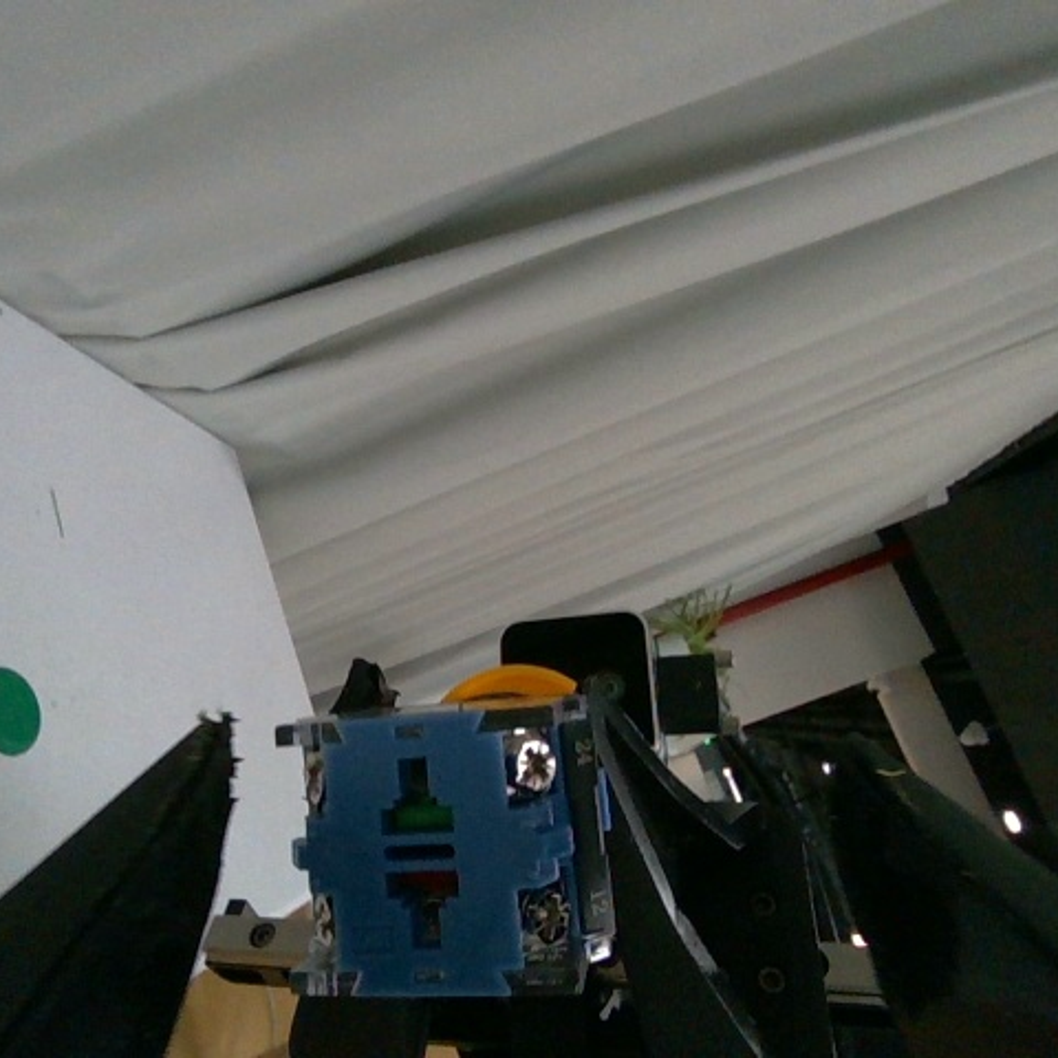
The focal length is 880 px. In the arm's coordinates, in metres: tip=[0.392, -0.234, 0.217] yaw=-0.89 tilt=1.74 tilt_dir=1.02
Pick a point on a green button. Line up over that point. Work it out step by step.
Green button: at (3, 699)
Spot straight below the gripper: (496, 736)
Error right in the image ≈ -0.006 m
Error up in the image ≈ 0.257 m
Image right, in the arm's axes = (cos(yaw), sin(yaw)) = (cos(-0.89), sin(-0.89)) = (0.629, -0.777)
Image up, in the arm's axes = (-sin(yaw), cos(yaw)) = (0.777, 0.629)
Move = error right × image right + error up × image up = -0.006 × (0.629, -0.777) + 0.257 × (0.777, 0.629) = (0.196, 0.166) m
Goal = tip + move = (0.392, -0.234) + (0.196, 0.166) = (0.588, -0.068) m
Length of the move = √(0.196² + 0.166²) = 0.257 m
Already lined up (within 0.02 m)? 0.257 ≥ 0.02, so no
